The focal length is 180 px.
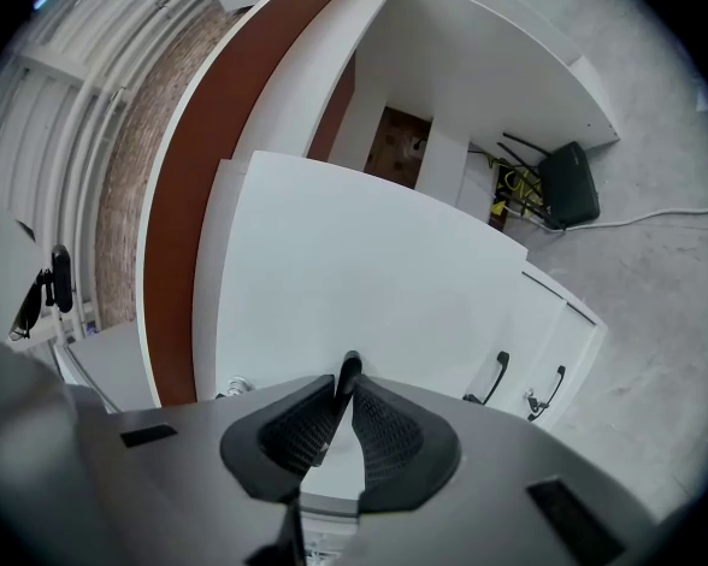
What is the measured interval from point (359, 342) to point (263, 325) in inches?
2.33

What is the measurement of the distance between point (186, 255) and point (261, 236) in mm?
115

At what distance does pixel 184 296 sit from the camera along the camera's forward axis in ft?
0.466

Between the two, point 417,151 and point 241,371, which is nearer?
point 241,371

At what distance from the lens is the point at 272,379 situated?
4.15 inches

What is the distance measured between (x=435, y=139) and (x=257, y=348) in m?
0.727

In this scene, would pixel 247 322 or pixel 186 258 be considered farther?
pixel 186 258

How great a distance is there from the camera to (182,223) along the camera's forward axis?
4.64 inches

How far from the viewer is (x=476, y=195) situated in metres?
0.583

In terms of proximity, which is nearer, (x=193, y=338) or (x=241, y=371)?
(x=241, y=371)

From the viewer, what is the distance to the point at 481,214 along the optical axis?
596 mm

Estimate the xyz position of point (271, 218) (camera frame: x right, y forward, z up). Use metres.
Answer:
(-0.045, 0.092, 0.036)

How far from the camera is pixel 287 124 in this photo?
0.133 metres

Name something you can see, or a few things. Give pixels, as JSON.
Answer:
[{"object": "thin black drawer handle", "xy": [350, 369]}]

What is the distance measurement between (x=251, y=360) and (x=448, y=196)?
2.144 ft

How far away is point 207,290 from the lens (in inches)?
5.87

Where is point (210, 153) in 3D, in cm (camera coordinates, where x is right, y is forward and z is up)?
(-12.8, 11.6, 11.9)

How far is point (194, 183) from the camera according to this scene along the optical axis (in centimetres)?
11.5
